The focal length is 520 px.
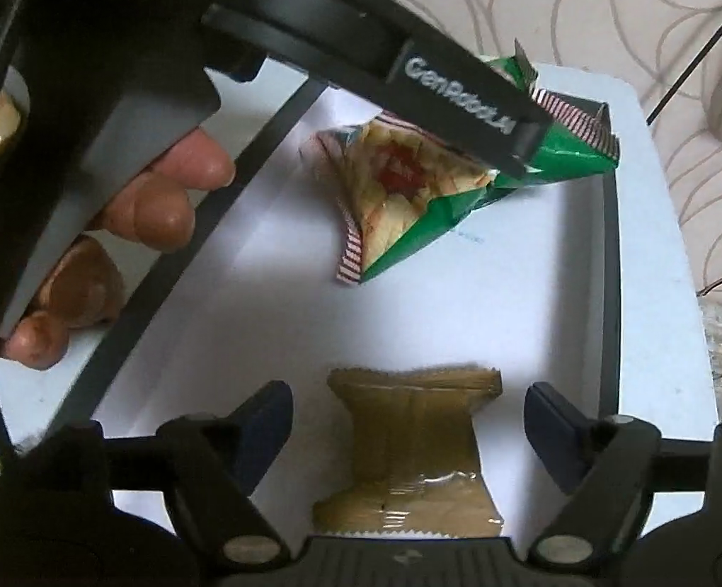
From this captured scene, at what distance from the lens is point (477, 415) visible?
190mm

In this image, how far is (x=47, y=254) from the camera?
0.12 m

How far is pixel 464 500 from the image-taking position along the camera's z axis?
14.9 centimetres

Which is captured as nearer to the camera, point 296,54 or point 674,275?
point 296,54

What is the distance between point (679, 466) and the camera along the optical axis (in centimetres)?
7.7

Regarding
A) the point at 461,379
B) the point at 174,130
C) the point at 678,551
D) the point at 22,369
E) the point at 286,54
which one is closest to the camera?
the point at 678,551

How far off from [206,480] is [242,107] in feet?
1.04

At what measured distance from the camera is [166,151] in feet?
0.48

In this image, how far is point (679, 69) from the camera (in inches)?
16.98

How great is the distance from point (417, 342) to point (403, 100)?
0.12m

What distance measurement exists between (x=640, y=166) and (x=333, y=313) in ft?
0.70

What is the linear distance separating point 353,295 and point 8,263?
146 mm

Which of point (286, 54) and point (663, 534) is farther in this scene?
point (286, 54)

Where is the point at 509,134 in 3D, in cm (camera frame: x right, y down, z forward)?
(3.8, -4.1, 12.9)

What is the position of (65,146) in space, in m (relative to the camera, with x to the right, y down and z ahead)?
(-0.072, -0.034, 0.110)

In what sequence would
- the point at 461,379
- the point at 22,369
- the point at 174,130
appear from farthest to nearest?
1. the point at 22,369
2. the point at 461,379
3. the point at 174,130

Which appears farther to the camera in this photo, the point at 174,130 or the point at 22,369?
the point at 22,369

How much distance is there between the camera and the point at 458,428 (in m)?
0.16

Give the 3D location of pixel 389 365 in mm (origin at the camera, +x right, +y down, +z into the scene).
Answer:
(11, 28, 206)

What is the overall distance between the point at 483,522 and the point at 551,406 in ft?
0.19

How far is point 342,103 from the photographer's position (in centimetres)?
31.1

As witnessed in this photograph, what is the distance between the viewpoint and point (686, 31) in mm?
398

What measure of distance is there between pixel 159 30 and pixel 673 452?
13.0 centimetres
